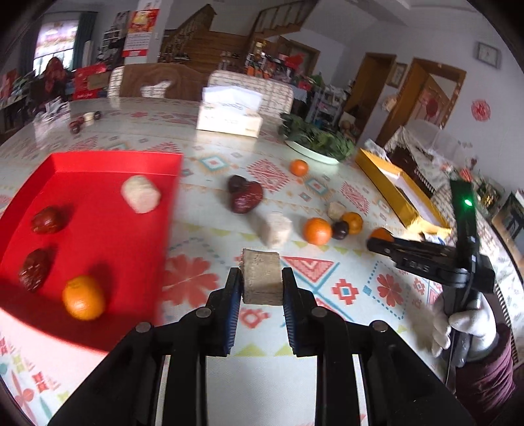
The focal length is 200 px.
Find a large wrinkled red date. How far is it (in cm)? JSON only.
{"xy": [248, 197], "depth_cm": 23.0}
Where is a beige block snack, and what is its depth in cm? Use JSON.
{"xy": [261, 266], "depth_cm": 11.5}
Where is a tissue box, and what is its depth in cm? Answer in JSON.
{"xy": [213, 119], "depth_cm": 38.4}
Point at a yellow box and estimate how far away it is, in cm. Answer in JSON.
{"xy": [373, 166], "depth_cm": 48.3}
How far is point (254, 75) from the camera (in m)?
2.09
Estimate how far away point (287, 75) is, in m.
2.46
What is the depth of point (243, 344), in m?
0.14
